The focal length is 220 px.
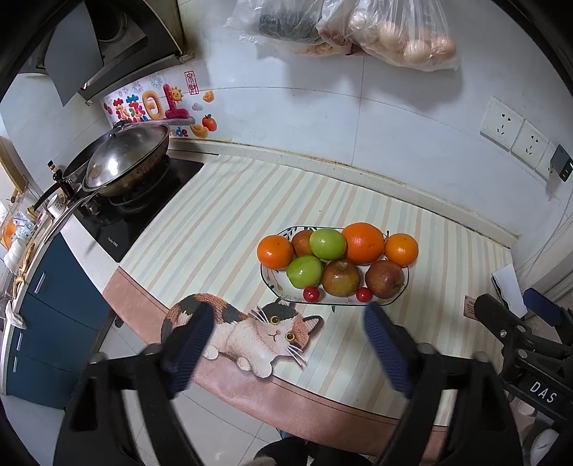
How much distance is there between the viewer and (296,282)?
0.356 meters

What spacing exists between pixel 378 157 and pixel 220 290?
1.508 feet

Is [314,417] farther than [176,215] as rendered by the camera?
No

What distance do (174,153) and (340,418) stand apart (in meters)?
0.932

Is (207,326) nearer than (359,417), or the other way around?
(207,326)

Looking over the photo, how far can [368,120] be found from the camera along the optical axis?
401 mm

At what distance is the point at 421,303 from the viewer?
359 millimetres

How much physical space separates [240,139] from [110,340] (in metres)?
1.512

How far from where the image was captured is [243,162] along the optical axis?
627 millimetres

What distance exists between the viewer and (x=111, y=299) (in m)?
0.391

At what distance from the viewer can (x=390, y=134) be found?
0.401 metres

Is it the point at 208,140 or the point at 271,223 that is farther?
the point at 208,140

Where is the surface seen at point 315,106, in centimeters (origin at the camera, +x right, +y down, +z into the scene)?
(6.2, -31.1, 42.8)

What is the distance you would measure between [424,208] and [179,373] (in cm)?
60.5

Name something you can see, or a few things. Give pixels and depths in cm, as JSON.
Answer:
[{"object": "printed cat", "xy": [247, 326], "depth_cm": 36.2}, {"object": "oval plate", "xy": [274, 283], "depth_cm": 38.6}, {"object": "wok", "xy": [125, 161], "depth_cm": 42.2}]

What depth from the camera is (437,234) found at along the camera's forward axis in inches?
17.50

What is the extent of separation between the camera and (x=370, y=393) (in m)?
0.280

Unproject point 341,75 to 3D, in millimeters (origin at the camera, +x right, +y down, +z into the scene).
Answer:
(108, -340, 339)
